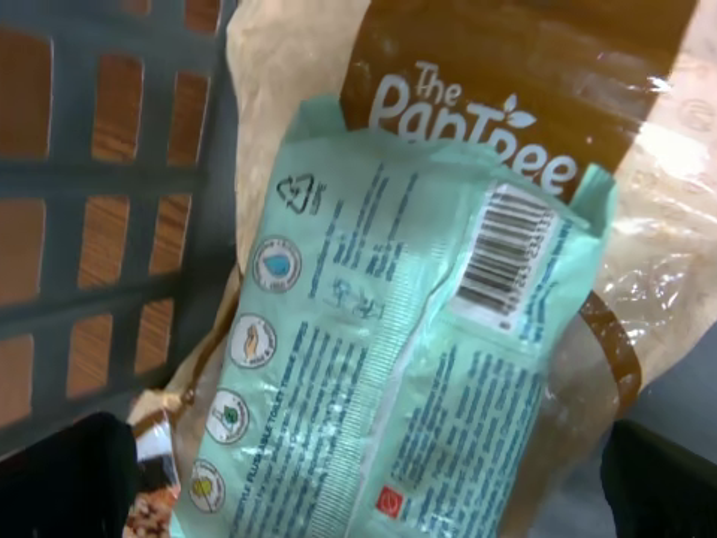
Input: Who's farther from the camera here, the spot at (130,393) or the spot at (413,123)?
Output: the spot at (130,393)
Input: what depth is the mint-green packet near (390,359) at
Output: roughly 4.1 inches
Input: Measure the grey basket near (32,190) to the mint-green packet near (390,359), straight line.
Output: roughly 3.5 inches
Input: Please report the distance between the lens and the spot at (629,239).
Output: roughly 4.4 inches
